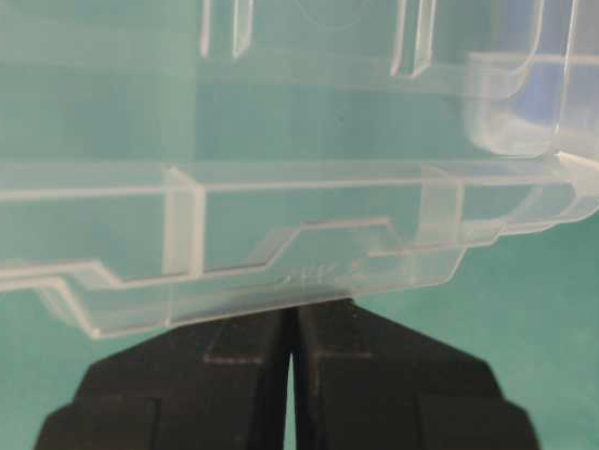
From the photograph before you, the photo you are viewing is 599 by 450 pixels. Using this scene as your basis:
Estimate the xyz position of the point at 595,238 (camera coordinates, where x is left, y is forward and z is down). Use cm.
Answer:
(-16.3, 38.9, 0.7)

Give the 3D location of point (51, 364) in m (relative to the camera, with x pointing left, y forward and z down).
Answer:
(0.113, 0.321, 0.064)

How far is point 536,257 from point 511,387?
0.248 ft

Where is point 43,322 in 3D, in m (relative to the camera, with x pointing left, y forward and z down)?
(0.115, 0.316, 0.044)

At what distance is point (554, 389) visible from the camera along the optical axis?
1.324 feet

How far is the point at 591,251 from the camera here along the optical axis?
0.390m

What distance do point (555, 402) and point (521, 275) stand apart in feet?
0.275

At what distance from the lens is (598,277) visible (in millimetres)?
395

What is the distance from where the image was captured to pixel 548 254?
38.3cm

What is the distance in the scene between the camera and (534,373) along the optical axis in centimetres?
39.7

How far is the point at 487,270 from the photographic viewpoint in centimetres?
37.4

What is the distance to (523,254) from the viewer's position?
379mm

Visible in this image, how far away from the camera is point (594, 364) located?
40.7cm

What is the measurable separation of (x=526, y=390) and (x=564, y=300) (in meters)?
0.055

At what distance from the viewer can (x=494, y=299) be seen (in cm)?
37.9
